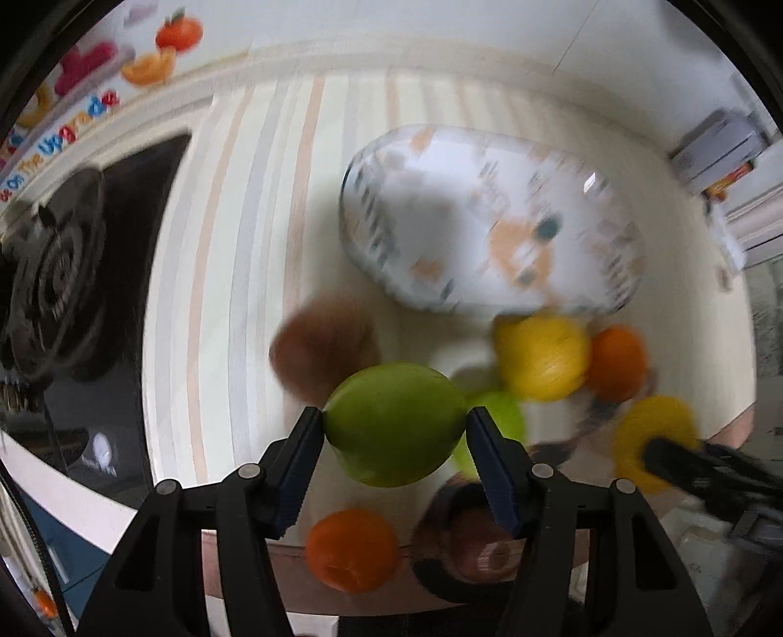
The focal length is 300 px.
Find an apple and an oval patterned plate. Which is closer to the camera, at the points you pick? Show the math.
Apple: pixel (395, 421), depth ~ 10.0 cm
Oval patterned plate: pixel (460, 220), depth ~ 22.5 cm
Depths: 10.0 < 22.5
Closer: apple
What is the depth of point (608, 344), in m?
0.192
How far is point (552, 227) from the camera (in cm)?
23.2
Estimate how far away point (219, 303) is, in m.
0.207
